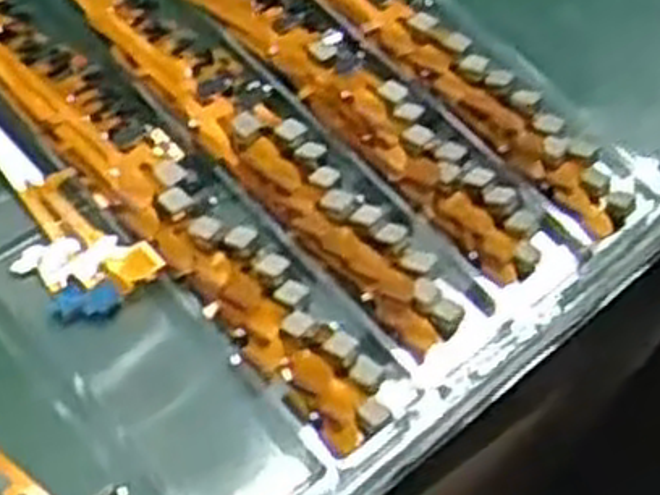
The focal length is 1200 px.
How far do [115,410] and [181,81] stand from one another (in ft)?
0.42

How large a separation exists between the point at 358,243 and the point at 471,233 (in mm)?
41

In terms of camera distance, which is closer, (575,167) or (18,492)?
(18,492)

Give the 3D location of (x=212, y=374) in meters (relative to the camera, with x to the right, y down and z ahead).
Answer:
(-0.036, 0.039, 0.370)

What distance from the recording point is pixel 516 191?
42.9 cm

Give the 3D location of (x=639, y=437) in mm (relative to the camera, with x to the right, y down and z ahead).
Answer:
(259, 159, 1031)

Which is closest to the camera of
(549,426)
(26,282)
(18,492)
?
(18,492)

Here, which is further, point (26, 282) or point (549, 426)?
point (549, 426)

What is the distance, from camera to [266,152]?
419mm

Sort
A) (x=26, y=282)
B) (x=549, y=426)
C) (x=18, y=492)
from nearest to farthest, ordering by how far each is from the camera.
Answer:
(x=18, y=492)
(x=26, y=282)
(x=549, y=426)

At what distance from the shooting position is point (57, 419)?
0.36 metres

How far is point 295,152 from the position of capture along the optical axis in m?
0.42

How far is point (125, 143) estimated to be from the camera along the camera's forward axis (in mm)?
411

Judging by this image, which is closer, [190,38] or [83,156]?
[83,156]

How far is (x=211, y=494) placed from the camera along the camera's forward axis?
34.9 centimetres

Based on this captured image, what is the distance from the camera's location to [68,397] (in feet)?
1.19

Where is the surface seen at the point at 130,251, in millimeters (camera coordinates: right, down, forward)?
(-64, 1, 381)

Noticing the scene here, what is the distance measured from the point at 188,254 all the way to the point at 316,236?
4.3 centimetres

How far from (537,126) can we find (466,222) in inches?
2.15

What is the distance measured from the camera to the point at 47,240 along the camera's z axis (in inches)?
15.14

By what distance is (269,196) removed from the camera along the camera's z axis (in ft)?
1.34

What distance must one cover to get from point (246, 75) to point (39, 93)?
7.6 cm

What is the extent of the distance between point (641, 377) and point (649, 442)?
0.05 metres
